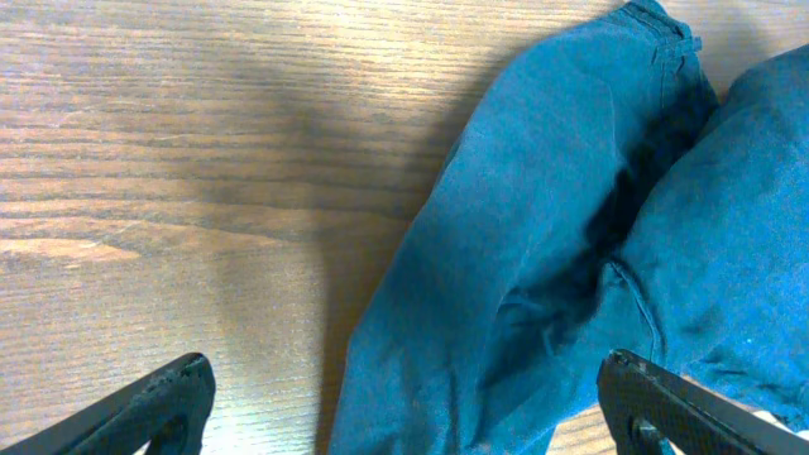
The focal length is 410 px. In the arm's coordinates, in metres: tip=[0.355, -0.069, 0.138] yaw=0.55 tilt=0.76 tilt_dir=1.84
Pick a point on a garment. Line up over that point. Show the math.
Garment: pixel (544, 253)
Going straight down, the gripper lands at: (356, 359)
Gap right in the image ≈ 0.097 m
Gap up in the image ≈ 0.052 m
Image right, in the arm's axes = (cos(yaw), sin(yaw)) = (cos(0.55), sin(0.55)) = (0.853, 0.523)
Image up, in the arm's axes = (-sin(yaw), cos(yaw)) = (-0.523, 0.853)
Move = gap right * image right + gap up * image up = 0.097 * (0.853, 0.523) + 0.052 * (-0.523, 0.853) = (0.056, 0.095) m
New position = tip + move = (0.355, -0.069) + (0.056, 0.095) = (0.411, 0.026) m
Length of the move = sqrt(0.056^2 + 0.095^2) = 0.110 m
Lined up already (within 0.02 m)? 0.110 >= 0.02, so no
